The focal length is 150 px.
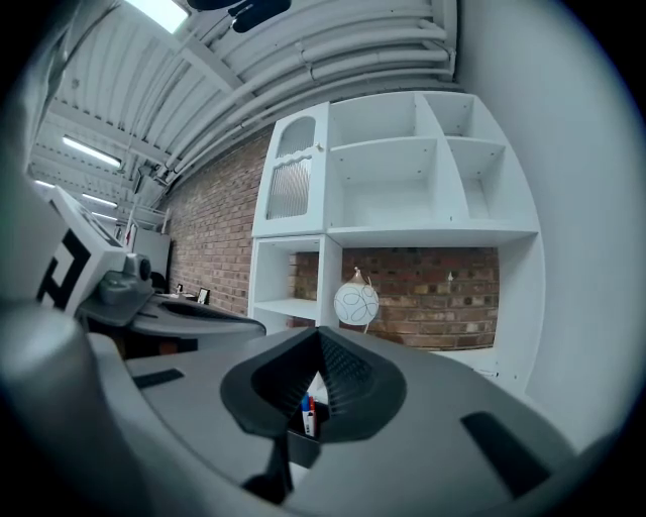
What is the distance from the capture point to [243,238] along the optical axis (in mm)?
1040

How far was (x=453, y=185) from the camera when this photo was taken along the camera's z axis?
34.2 cm

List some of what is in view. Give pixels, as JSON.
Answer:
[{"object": "pens", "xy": [305, 417]}]

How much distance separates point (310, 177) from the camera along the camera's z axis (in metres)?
0.491

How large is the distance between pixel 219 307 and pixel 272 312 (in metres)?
0.765

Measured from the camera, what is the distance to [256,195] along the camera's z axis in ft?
3.484

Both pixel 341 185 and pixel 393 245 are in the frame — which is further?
pixel 341 185

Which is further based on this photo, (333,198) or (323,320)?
(333,198)

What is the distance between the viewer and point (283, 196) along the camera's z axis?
0.535 meters

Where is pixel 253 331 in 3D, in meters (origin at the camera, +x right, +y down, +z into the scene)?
(-0.057, 0.066, 0.113)

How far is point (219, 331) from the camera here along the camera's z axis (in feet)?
0.284

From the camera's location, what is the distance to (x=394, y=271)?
639 mm

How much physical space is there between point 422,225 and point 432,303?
0.409 metres

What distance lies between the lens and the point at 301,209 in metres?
0.491

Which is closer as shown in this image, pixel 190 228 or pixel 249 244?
pixel 249 244

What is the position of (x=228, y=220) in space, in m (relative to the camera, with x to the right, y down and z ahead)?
(-0.784, -0.271, 1.157)

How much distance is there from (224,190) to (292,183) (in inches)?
46.26

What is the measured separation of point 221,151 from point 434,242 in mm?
2364
